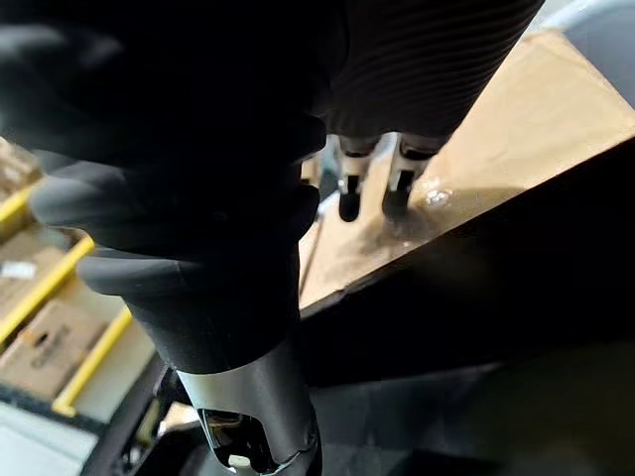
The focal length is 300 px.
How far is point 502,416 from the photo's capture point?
10.7 centimetres

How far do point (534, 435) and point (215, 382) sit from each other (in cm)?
10.4

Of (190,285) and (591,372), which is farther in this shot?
(591,372)

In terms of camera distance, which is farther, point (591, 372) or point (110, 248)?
point (591, 372)

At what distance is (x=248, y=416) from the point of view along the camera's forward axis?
0.085 metres

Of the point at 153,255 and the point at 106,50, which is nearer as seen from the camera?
the point at 106,50

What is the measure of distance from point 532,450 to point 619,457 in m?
0.022

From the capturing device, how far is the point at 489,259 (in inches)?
3.89

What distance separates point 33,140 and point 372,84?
0.067 m

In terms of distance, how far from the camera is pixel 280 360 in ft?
0.269

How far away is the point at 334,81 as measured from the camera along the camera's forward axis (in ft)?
0.211

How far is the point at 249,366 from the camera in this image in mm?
82

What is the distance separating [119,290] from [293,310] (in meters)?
0.041

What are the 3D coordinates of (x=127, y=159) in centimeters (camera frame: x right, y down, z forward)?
(-3.3, -1.6, 5.4)

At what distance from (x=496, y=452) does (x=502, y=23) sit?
12.3cm

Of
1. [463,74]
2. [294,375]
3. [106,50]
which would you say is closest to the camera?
[106,50]

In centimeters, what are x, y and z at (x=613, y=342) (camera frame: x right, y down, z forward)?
(9.9, 3.0, 9.5)

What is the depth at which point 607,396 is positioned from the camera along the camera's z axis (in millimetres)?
90

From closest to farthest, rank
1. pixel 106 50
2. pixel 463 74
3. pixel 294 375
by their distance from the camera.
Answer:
pixel 106 50
pixel 463 74
pixel 294 375

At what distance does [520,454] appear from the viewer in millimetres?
96

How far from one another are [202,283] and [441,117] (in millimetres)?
69

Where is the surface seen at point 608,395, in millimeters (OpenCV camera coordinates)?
(92, 45, 89)

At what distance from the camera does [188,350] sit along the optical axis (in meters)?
0.079
